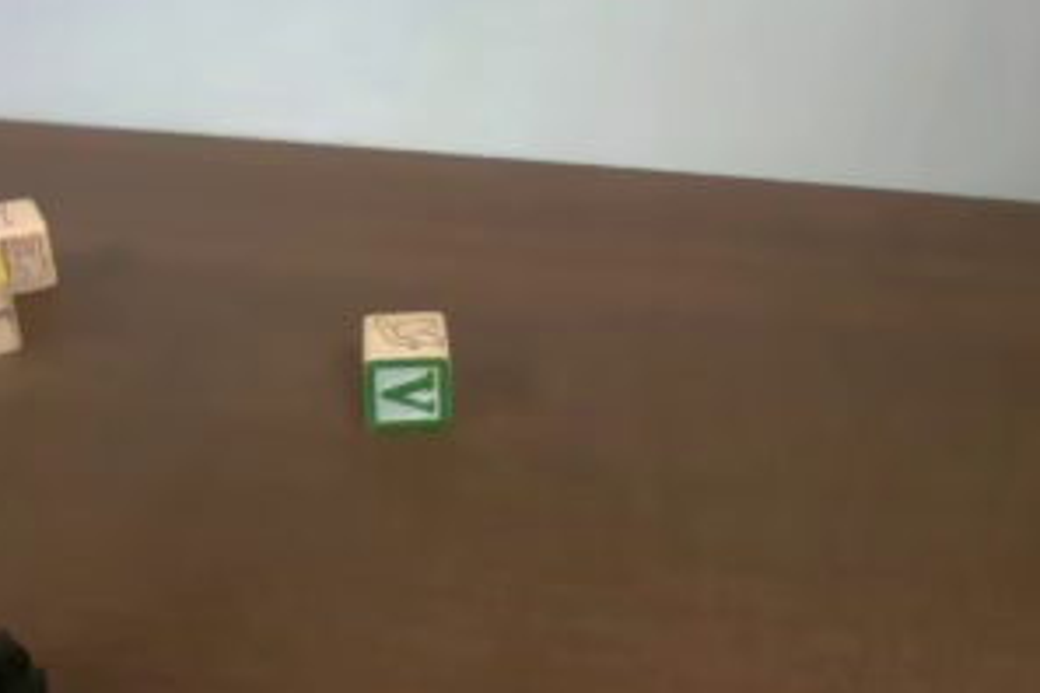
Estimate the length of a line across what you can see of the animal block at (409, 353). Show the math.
Physical size: about 4.1 cm
Endpoints: (409, 313), (409, 428)
Size in the image = 428 - 313 = 115 px
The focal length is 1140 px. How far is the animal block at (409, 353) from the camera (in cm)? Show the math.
Depth = focal length * physical size / size in the image = 1140 * 4.1 / 115 = 40.6 cm
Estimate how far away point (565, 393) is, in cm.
43.5
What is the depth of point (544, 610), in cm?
33.7
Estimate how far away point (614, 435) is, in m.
0.414
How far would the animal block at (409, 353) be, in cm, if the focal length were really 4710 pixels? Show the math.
Depth = focal length * physical size / size in the image = 4710 * 4.1 / 115 = 167.9 cm
